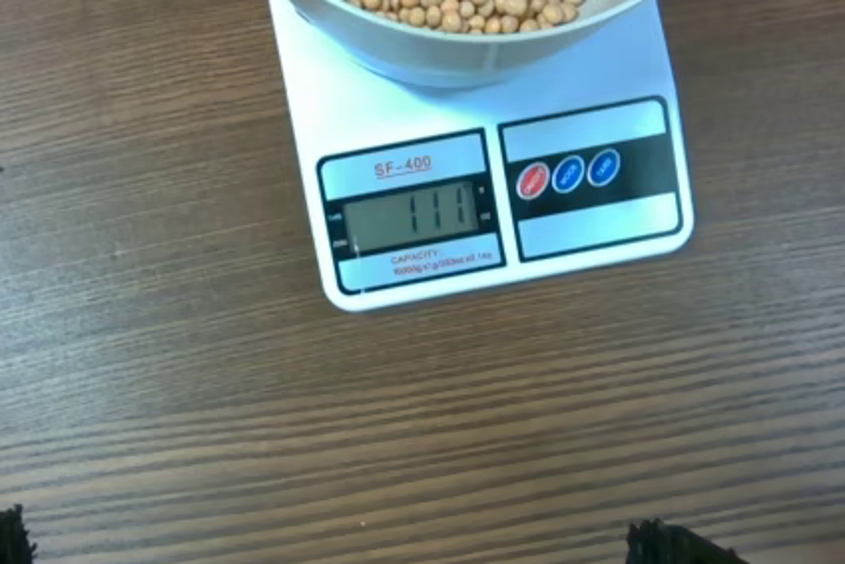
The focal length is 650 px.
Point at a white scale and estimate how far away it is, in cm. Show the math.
Pixel: (511, 182)
Edges: (298, 149), (673, 80)
Apparent size = √((673 - 298)² + (149 - 80)²) = 381 px
Real size ≈ 15.1 cm
Depth = focal length · real size / apparent size = 650 · 15.1 / 381 = 25.8 cm
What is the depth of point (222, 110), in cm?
27.9
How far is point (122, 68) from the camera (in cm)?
28.0
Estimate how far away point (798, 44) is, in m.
0.278
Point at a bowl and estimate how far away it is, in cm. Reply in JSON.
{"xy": [421, 56], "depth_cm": 19.2}
